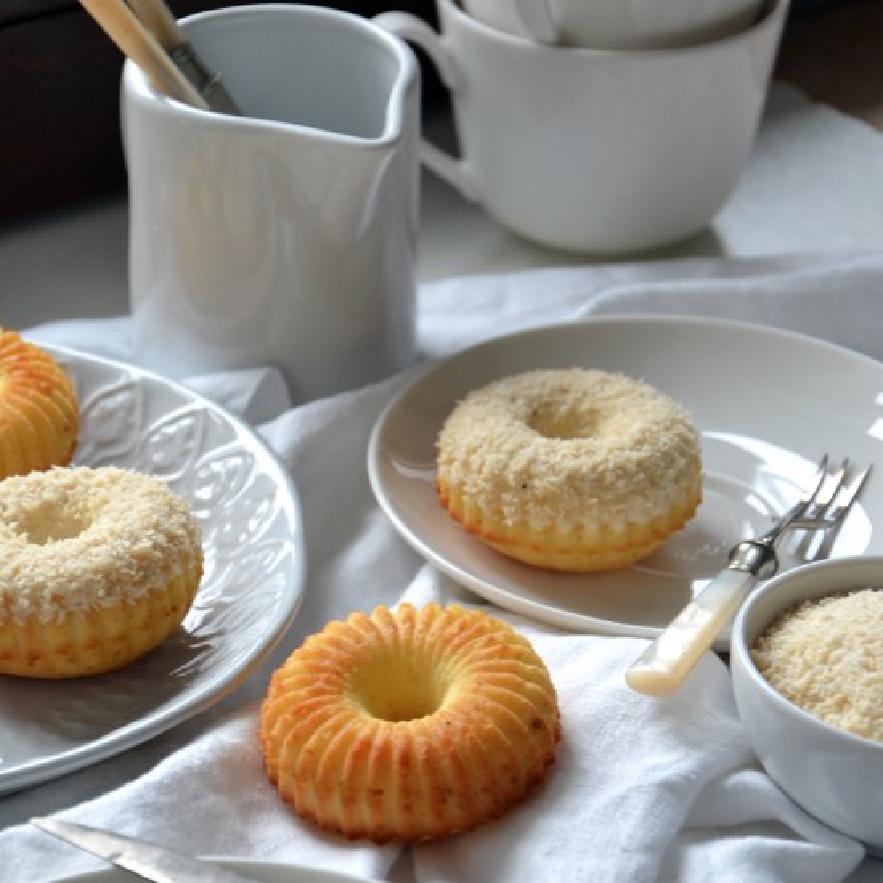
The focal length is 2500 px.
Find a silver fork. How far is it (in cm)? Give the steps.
Location: (739, 580)
Edge pixels: (633, 689), (867, 467)
Size in pixels = √((867 − 633)² + (689 − 467)²) = 323 px
Physical size ≈ 8.5 cm
Depth = focal length × physical size / size in pixels = 2500 × 8.5 / 323 = 65.8 cm
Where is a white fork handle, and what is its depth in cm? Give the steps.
Location: (689, 634)
Edge pixels: (638, 691), (745, 570)
Size in pixels = √((745 − 638)² + (691 − 570)²) = 162 px
Physical size ≈ 4.1 cm
Depth = focal length × physical size / size in pixels = 2500 × 4.1 / 162 = 63.3 cm
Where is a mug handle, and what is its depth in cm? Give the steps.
Location: (450, 81)
Edge pixels: (410, 13), (466, 198)
Size in pixels = √((466 − 410)² + (198 − 13)²) = 193 px
Physical size ≈ 6.8 cm
Depth = focal length × physical size / size in pixels = 2500 × 6.8 / 193 = 88.1 cm
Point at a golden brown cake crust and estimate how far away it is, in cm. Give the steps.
Location: (408, 723)
Edge pixels: (264, 742), (556, 703)
Size in pixels = √((556 − 264)² + (742 − 703)²) = 295 px
Physical size ≈ 7.3 cm
Depth = focal length × physical size / size in pixels = 2500 × 7.3 / 295 = 61.9 cm
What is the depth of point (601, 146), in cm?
86.0
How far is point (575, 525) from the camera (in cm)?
69.8
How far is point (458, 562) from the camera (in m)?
0.713
